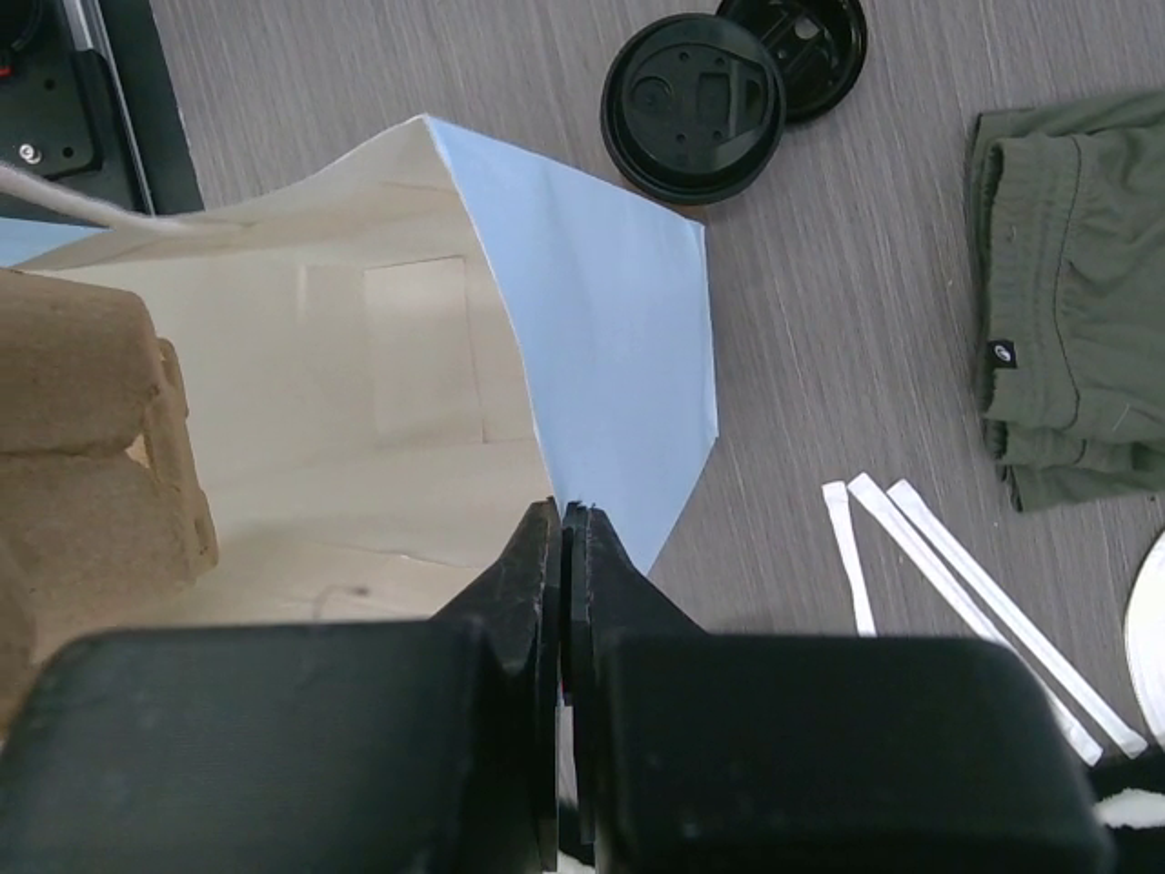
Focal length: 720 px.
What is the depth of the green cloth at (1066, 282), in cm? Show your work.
True size ≈ 23.8 cm
Opposite edges: (1066, 104), (1066, 501)
Size in the image = 501 - 104 = 397 px
Depth = focal length × true size / size in the image = 720 × 23.8 / 397 = 43.2 cm
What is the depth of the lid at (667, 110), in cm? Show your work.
True size ≈ 8.5 cm
Opposite edges: (603, 110), (783, 110)
Size in the image = 783 - 603 = 180 px
Depth = focal length × true size / size in the image = 720 × 8.5 / 180 = 34.0 cm
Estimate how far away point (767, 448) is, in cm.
44.5
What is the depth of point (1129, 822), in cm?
41.5
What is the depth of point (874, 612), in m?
0.452
